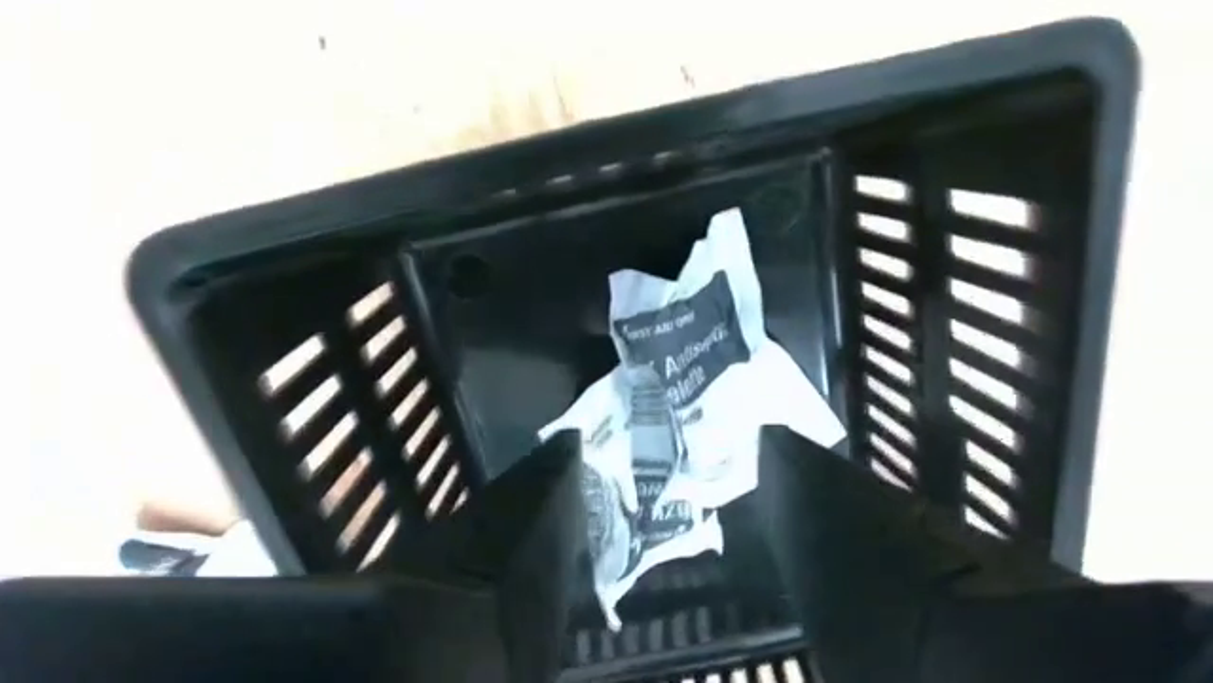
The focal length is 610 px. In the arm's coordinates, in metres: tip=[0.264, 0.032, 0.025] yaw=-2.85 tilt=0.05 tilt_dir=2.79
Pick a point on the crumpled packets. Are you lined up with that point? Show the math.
Crumpled packets: at (654, 482)
Spot straight below the gripper: (659, 402)
Gap right in the picture ≈ 0.000 m
Gap up in the picture ≈ -0.019 m
Picture right, in the arm's axes = (cos(yaw), sin(yaw)) = (cos(-2.85), sin(-2.85)) = (-0.958, -0.287)
Picture up, in the arm's axes = (-sin(yaw), cos(yaw)) = (0.287, -0.958)
Move = gap right * picture right + gap up * picture up = 0.000 * (-0.958, -0.287) + (-0.019) * (0.287, -0.958) = (-0.005, 0.018) m
New position = tip + move = (0.264, 0.032) + (-0.005, 0.018) = (0.259, 0.050) m
Distance to move = sqrt((-0.005)^2 + 0.018^2) = 0.019 m
Lined up (within 0.02 m)? 0.019 < 0.02, so yes
